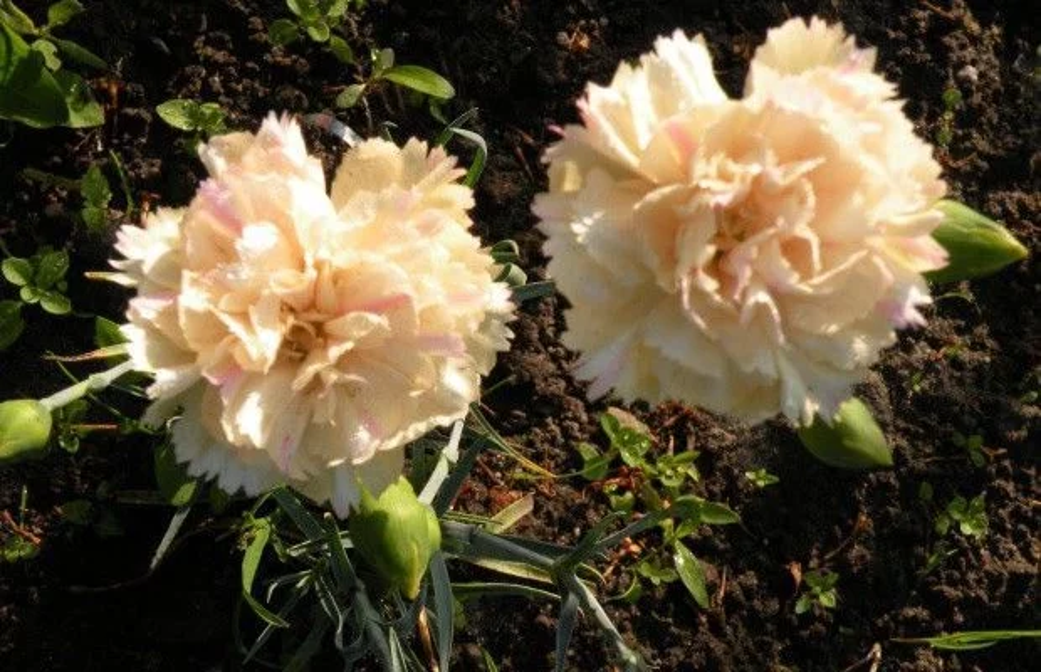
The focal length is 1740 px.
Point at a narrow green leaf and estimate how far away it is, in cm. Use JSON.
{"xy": [252, 572], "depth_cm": 28.8}
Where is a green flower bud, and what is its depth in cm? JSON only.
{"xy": [395, 535], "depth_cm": 25.1}
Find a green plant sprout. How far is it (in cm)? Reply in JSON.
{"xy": [653, 498], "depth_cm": 34.7}
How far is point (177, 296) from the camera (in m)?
0.234
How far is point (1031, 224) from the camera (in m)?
0.394
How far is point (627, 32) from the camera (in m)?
0.376
